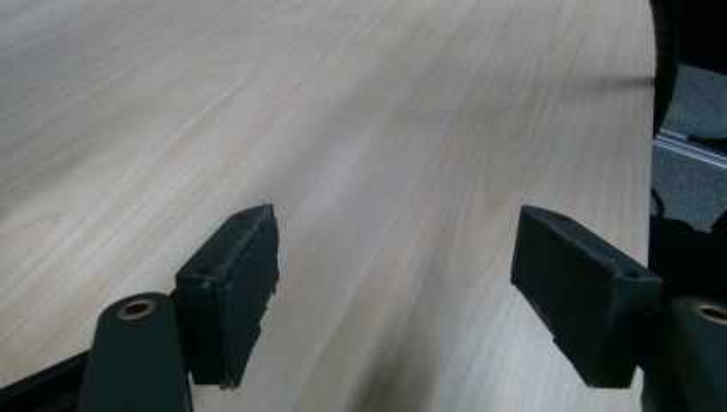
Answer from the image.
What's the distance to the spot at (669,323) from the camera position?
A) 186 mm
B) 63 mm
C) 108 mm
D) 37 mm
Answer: B) 63 mm
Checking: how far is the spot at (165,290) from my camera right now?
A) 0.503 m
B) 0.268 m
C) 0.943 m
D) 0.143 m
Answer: D) 0.143 m
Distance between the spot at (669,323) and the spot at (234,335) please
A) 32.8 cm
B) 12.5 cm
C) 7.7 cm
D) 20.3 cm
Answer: C) 7.7 cm
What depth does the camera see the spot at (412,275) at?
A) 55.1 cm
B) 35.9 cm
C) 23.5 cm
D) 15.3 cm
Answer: D) 15.3 cm
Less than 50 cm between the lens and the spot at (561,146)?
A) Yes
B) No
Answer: A) Yes
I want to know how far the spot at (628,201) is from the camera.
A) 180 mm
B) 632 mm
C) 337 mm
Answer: A) 180 mm
